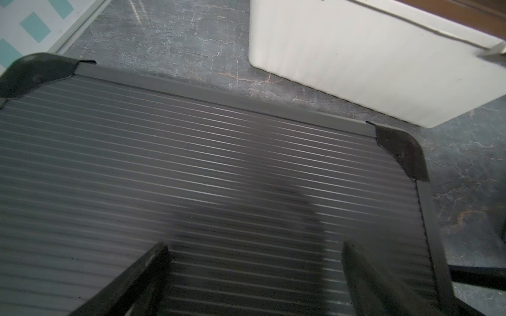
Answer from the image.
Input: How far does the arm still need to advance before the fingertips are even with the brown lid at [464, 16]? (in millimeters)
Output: Roughly 118 mm
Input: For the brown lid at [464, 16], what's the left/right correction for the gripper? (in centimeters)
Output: Right by 17.5 cm
